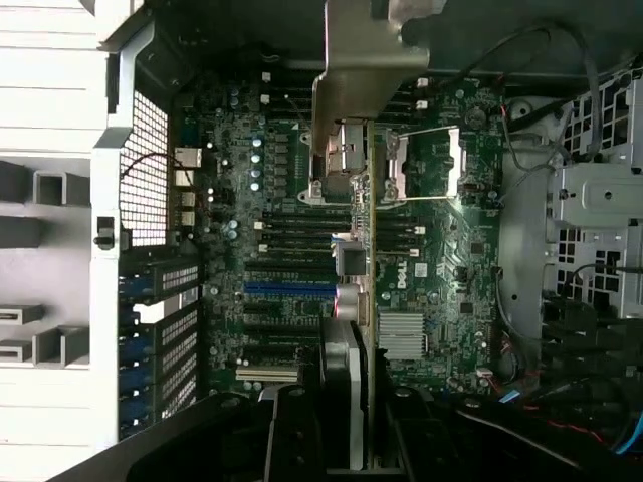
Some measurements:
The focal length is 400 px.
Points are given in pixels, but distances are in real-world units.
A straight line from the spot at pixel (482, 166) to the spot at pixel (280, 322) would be 24.6 cm long.
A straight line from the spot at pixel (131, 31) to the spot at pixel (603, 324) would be 39.4 cm long.
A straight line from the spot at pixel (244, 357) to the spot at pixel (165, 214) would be 15.3 cm long.
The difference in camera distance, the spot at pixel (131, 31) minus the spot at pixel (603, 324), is -7.1 cm.
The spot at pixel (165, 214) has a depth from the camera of 34.0 cm.
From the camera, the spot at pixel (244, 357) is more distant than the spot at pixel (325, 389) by 26.4 cm.
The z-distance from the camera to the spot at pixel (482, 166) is 37.8 cm.
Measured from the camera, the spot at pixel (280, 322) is 38.2 cm away.
